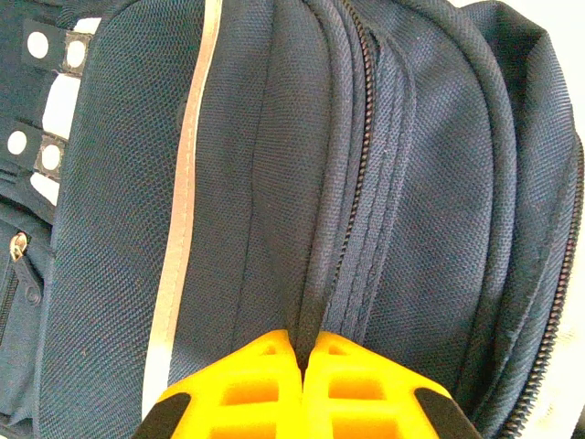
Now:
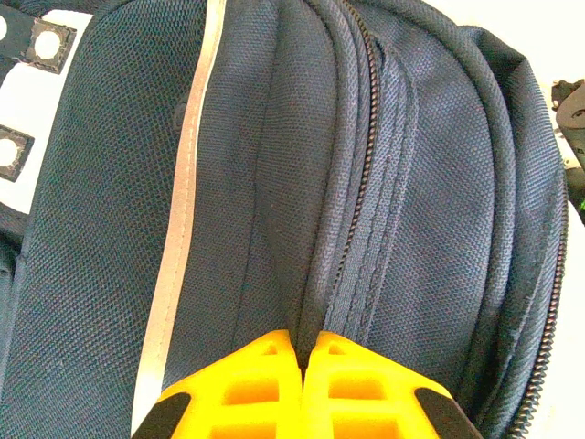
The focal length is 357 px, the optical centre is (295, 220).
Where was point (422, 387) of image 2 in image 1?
on the gripper
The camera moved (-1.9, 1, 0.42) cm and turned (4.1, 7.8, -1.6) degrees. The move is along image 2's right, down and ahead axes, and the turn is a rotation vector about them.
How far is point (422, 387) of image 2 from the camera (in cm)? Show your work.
In image 1: it moves with the camera, so can't triangulate
Depth by eye ≈ 6.4 cm
